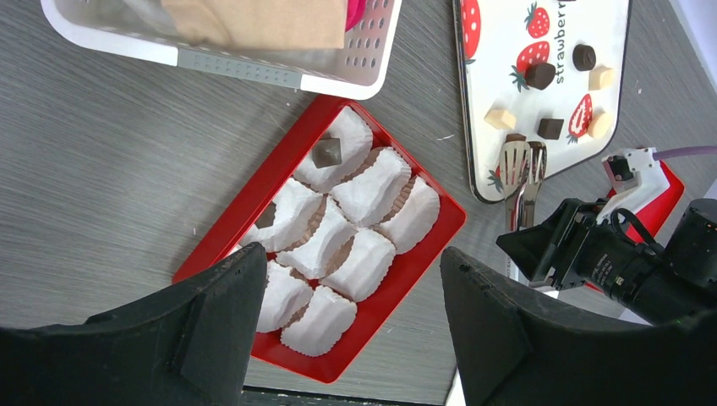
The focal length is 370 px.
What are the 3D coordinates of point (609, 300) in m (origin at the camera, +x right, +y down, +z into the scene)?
(0.517, 0.196, 0.745)

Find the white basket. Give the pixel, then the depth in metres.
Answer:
(372, 51), 0.287 metres

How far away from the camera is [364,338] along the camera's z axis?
0.41m

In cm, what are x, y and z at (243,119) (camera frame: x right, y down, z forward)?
(-10.3, -7.7, 32.8)

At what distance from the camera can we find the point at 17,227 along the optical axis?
0.29m

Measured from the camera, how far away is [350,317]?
435 millimetres

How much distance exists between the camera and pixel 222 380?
0.332 ft

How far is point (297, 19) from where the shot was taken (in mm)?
251

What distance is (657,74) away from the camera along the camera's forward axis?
55.2cm

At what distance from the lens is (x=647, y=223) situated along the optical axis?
2.246 ft

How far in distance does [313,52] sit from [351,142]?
9.2 centimetres

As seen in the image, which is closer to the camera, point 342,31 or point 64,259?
point 342,31

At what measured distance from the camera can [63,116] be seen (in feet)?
0.90

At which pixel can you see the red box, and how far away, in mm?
[404, 283], 415 mm

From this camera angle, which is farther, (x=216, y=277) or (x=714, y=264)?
(x=714, y=264)

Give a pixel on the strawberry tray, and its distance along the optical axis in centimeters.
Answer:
(499, 68), 42.3 centimeters

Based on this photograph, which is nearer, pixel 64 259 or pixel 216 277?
pixel 216 277

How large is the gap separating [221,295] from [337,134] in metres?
0.28

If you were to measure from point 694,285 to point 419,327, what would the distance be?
32.0cm

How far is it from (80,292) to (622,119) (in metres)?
0.72
